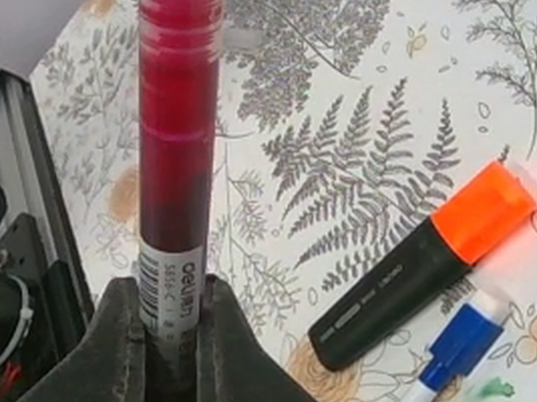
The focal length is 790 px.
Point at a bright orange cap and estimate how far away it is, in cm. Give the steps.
Position in the image: (479, 218)
Endpoints: (449, 244), (518, 182)
Apparent size = sqrt((518 - 449)^2 + (244 - 182)^2) = 93 px
True size ≈ 3.3 cm
Distance from the camera = focal length * true size / apparent size = 790 * 3.3 / 93 = 28.0 cm
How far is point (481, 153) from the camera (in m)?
0.319
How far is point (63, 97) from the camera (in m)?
0.651
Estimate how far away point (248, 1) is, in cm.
49.8
